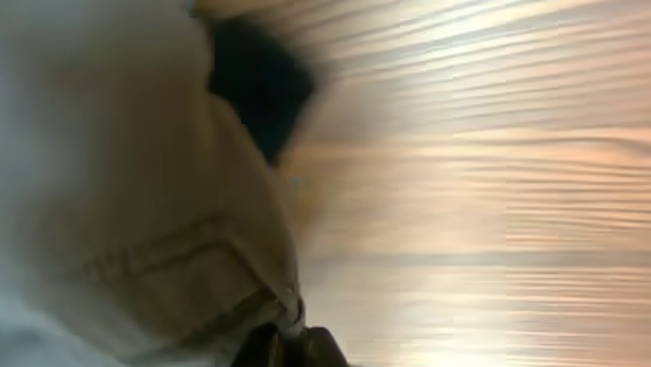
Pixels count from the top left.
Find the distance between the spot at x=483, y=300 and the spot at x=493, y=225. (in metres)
Roughly 0.048 metres in a straight line.
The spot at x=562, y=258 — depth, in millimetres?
The spot at x=562, y=258 sits about 325 millimetres away.
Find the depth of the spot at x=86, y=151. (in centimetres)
I'd estimate 27.6 centimetres.
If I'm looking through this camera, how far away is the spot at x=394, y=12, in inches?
Maybe 11.6 inches.
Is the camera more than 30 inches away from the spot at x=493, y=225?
No.
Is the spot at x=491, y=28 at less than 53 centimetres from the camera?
Yes.
